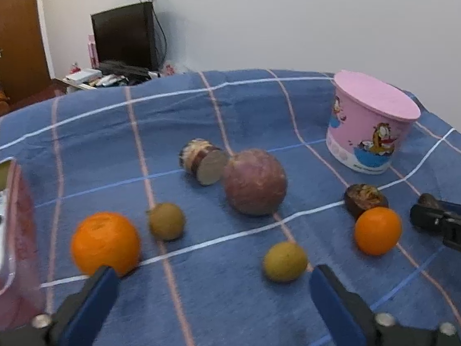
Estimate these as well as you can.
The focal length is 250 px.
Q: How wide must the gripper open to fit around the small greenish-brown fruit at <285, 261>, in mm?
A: I'd say 29 millimeters.
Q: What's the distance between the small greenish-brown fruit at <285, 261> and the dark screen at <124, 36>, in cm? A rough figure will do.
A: I'd say 170 centimeters.
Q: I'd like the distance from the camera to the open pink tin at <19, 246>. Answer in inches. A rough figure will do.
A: I'd estimate 5 inches.
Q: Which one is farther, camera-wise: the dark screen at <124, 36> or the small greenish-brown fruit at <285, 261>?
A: I'd go with the dark screen.
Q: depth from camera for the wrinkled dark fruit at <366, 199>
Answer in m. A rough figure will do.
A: Estimated at 0.18 meters.
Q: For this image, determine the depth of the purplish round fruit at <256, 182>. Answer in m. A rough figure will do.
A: 0.17 meters or so.
